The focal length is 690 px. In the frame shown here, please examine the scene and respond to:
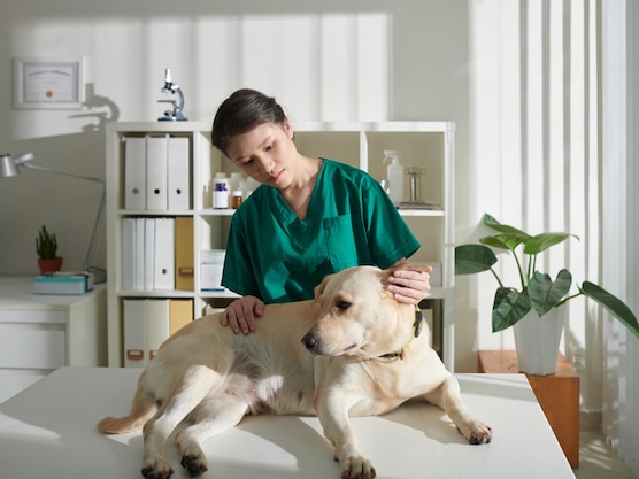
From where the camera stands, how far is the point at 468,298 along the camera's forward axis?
11.3ft

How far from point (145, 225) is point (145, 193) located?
0.48 ft

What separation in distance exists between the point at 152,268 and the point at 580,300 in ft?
6.76

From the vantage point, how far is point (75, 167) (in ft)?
11.7

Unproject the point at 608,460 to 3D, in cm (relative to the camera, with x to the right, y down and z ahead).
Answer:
(127, 97, 304)

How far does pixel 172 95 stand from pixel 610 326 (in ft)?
7.76

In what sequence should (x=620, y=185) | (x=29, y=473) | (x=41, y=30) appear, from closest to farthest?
1. (x=29, y=473)
2. (x=620, y=185)
3. (x=41, y=30)

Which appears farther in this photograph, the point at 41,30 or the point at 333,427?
the point at 41,30

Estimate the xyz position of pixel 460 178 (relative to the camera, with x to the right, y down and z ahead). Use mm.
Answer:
(692, -299, 3405)

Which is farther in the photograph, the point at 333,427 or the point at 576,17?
the point at 576,17

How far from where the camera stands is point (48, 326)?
295 centimetres

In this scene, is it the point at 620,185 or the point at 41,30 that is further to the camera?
the point at 41,30

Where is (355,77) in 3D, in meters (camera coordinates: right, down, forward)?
(0.18, -0.81, 3.44)

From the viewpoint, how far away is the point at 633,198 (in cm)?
274

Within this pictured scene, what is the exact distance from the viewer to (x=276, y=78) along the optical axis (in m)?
3.46

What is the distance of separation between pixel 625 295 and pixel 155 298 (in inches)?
81.2

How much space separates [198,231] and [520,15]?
1.86 m

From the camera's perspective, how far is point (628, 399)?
2917mm

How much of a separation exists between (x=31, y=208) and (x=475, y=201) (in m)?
2.27

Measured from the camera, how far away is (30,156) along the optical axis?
3208 mm

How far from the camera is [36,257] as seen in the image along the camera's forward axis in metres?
3.62

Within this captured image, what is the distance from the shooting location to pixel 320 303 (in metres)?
1.32

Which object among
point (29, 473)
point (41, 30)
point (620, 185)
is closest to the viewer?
point (29, 473)
